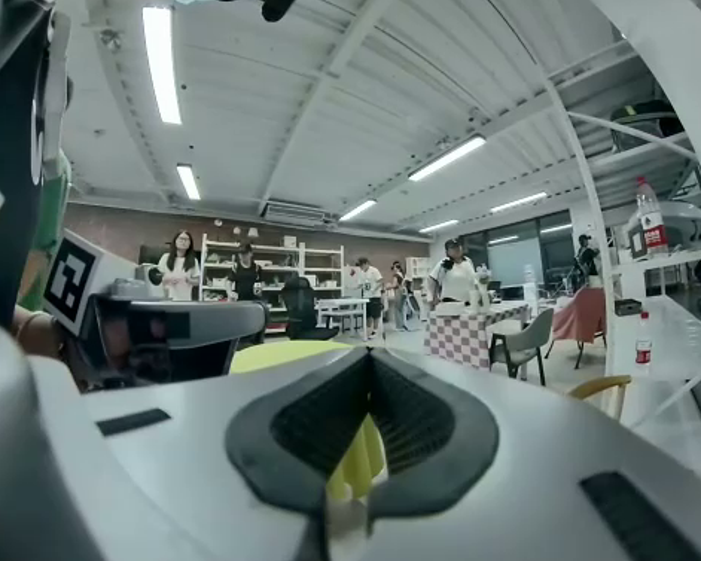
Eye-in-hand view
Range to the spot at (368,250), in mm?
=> 5645 millimetres.
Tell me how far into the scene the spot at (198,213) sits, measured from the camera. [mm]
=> The spot at (198,213) sits about 4295 millimetres away.
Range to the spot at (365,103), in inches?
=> It's roughly 74.5 inches from the lens.
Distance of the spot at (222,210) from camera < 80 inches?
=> no
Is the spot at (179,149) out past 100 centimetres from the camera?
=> yes
